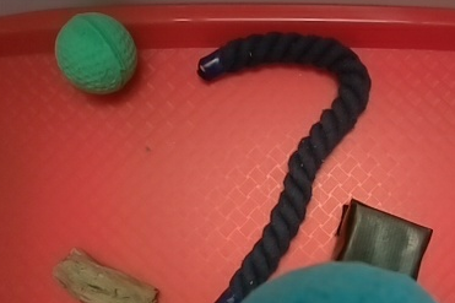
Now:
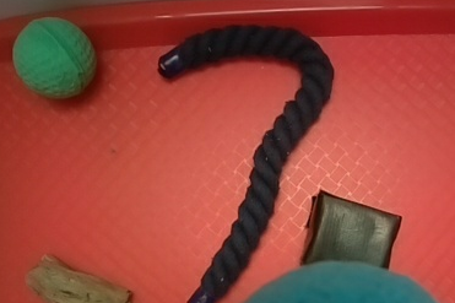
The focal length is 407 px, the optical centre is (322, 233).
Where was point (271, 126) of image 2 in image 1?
[307, 133]
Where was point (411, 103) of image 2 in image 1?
[444, 118]
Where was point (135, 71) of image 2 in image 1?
[174, 71]
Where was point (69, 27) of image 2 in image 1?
[114, 23]
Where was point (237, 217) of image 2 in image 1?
[269, 221]
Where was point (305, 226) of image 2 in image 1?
[335, 234]
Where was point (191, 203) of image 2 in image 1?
[223, 204]
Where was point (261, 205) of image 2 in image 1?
[294, 211]
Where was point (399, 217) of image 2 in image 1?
[429, 230]
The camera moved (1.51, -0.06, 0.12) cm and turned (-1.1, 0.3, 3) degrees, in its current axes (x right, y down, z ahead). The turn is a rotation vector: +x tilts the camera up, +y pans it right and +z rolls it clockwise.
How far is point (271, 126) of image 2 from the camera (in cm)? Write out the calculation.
Same point in image 1: (307, 133)
Lens distortion: small
Without the rotation = (307, 133) rotated by (1.1, -0.3, -3) degrees = (299, 126)
Parallax in x = 299 - 271 = 28 px
Pixels from centre = 299 - 322 = -23 px
Depth = (focal length * move right - pixels from centre * move ahead) / parallax = (407 * 1.51 - (-23) * 0.12) / 28 = (614.57 - (-2.76)) / 28 = 617.33 / 28 = 22.0 cm
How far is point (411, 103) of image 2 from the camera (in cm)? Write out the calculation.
Same point in image 1: (444, 118)
Lens distortion: small
Without the rotation = (444, 118) rotated by (1.1, -0.3, -3) degrees = (436, 103)
Parallax in x = 436 - 411 = 25 px
Pixels from centre = 436 - 322 = 114 px
Depth = (focal length * move right - pixels from centre * move ahead) / parallax = (407 * 1.51 - 114 * 0.12) / 25 = (614.57 - 13.68) / 25 = 600.89 / 25 = 24.0 cm
